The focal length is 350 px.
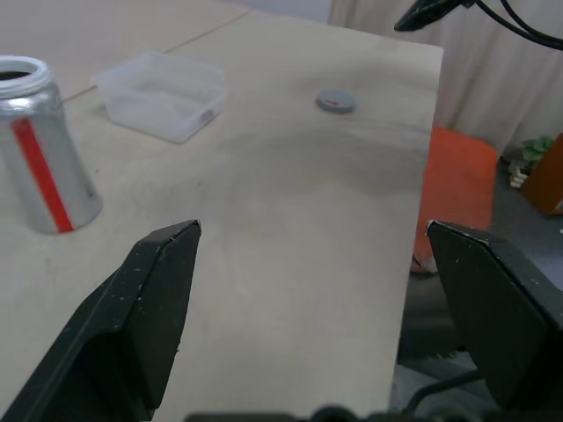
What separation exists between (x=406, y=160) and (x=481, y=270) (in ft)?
1.004

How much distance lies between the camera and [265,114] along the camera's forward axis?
40.2 centimetres

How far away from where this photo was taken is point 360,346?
209mm

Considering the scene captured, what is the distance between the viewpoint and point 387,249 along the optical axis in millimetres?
269

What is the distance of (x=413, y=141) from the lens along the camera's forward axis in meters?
0.392

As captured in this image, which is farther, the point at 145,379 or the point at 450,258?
the point at 450,258

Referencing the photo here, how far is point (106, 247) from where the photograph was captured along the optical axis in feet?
0.799

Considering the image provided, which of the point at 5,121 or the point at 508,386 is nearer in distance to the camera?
the point at 508,386

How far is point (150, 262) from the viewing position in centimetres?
7.2

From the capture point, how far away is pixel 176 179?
0.304 m

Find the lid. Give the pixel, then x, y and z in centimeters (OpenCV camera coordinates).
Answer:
(336, 100), at (6.8, -14.2, 44.1)

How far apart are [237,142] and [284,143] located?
0.161 ft

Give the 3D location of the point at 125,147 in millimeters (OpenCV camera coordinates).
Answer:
(-152, -62, 331)

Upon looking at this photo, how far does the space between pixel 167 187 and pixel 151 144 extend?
7.1cm

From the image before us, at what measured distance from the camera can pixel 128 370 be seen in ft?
0.207

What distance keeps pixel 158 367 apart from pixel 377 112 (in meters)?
0.423

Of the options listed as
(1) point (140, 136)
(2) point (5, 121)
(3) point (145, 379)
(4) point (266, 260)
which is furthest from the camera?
(1) point (140, 136)

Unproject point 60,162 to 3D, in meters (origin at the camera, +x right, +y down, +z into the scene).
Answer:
(-0.142, -0.032, 0.218)
